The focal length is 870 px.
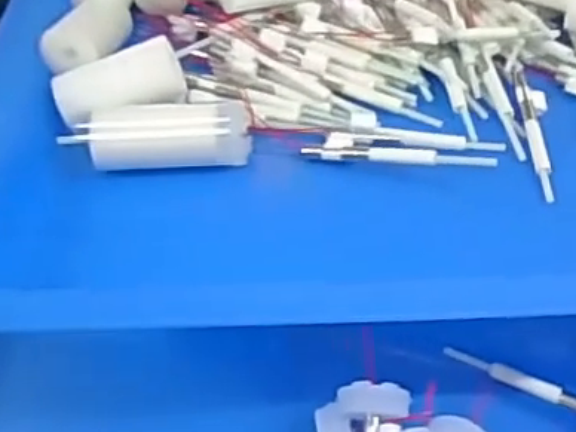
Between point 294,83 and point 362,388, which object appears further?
point 294,83

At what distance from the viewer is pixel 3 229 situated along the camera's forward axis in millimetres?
251

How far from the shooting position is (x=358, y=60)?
306mm

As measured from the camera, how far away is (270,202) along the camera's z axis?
28.0cm

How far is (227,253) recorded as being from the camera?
271mm

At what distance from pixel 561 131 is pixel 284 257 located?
0.338ft

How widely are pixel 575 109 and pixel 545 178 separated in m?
0.037

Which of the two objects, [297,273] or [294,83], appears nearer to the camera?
[297,273]

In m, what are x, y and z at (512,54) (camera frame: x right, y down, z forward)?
(0.082, -0.059, 0.307)

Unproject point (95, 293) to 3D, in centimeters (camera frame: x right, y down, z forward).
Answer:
(-5.3, 2.1, 24.9)

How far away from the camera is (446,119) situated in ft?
0.969

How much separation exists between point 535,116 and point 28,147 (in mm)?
167

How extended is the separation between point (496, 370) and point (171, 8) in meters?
0.187

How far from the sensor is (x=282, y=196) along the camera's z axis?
28.1 cm

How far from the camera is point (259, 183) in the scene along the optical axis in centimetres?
28.3

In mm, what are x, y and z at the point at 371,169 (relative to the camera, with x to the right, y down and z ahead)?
(28, -15, 281)

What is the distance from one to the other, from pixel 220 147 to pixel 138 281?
0.049m

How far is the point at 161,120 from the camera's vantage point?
27.4cm

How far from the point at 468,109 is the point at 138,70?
0.113 m

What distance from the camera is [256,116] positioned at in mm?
294
